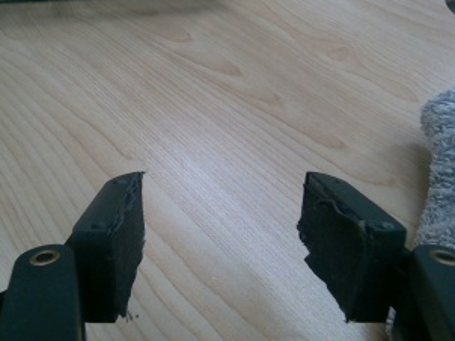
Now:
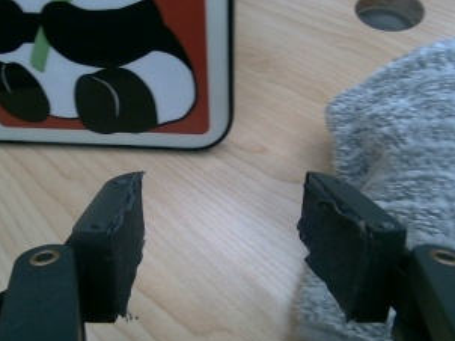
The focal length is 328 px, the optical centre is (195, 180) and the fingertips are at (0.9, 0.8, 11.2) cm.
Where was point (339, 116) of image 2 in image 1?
[448, 117]
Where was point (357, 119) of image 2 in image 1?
out of view
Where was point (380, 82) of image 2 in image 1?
out of view
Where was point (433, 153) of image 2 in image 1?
out of view
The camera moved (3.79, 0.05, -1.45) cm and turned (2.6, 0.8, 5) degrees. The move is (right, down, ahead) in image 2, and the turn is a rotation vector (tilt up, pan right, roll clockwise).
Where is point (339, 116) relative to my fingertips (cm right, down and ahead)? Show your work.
Same point in image 1: (448, 117)
Lens distortion: small
Without the rotation = (448, 117) rotated by (-2.6, -0.8, -5) degrees = (433, 112)
Shift in x = 433 - 339 = 94 px
Pixels from centre = 433 - 195 = 238 px
Depth = (focal length · move right - pixels from centre · move ahead) / shift = (328 · 3.79 - 238 · (-1.45)) / 94 = (1243.12 - (-345.1)) / 94 = 1588.22 / 94 = 16.9 cm
Right of the camera = (x - centre x) · depth / focal length = (339 - 195) · 16.9 / 328 = 7.4 cm
Down from the camera = (y - centre y) · depth / focal length = (116 - 180) · 16.9 / 328 = -3.3 cm
Offset = (right, down, depth) - fingertips = (7.4, -3.3, 16.9) - (0.9, 0.8, 11.2) = (6.5, -4.1, 5.7) cm
Between the fingers? no
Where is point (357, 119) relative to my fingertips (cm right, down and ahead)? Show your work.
Same point in image 1: out of view, so can't triangulate
Estimated depth ≈ 15.6 cm
Right of the camera = (x - centre x) · depth / focal length = (357 - 195) · 15.6 / 328 = 7.7 cm
Down from the camera = (y - centre y) · depth / focal length = (119 - 180) · 15.6 / 328 = -2.9 cm
Offset = (right, down, depth) - fingertips = (7.7, -2.9, 15.6) - (0.9, 0.8, 11.2) = (6.8, -3.7, 4.4) cm
Between the fingers? no
